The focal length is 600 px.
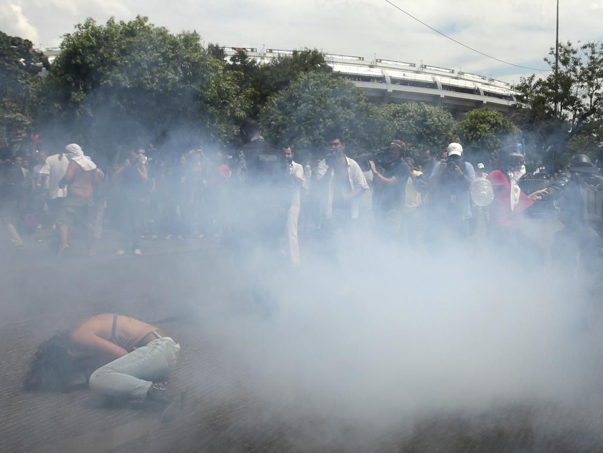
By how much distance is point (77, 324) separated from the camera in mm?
3546

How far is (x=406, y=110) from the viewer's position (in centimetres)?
3382

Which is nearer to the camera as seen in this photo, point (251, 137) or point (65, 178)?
point (251, 137)

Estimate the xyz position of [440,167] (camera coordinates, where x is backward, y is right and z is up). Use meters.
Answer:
(-6.65, 1.56, 0.65)

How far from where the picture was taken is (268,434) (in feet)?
9.15

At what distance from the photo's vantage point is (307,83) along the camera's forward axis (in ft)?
81.7

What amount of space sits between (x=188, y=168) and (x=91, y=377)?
21.3 ft

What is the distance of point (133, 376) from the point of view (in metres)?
3.29

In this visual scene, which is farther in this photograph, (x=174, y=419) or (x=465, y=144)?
(x=465, y=144)

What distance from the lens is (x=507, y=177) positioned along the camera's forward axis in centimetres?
559

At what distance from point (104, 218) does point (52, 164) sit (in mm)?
4594

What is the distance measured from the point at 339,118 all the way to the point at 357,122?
3700 millimetres

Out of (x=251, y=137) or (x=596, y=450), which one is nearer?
(x=596, y=450)

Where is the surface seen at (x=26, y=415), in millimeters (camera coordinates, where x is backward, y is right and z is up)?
(-3142, -1420, -975)

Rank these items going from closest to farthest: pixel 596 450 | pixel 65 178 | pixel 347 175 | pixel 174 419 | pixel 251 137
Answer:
pixel 596 450 < pixel 174 419 < pixel 251 137 < pixel 347 175 < pixel 65 178

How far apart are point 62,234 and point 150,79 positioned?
253 centimetres

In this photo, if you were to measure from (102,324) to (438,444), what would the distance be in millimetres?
2018

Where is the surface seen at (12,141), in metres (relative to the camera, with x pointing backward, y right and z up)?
(-12.01, -5.70, 1.68)

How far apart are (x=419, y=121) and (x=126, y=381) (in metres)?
31.5

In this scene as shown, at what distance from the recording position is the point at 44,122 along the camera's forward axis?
47.2 ft

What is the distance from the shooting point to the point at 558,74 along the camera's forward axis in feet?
70.0

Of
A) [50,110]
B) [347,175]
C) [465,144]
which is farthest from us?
[465,144]

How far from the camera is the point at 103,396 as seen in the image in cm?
329
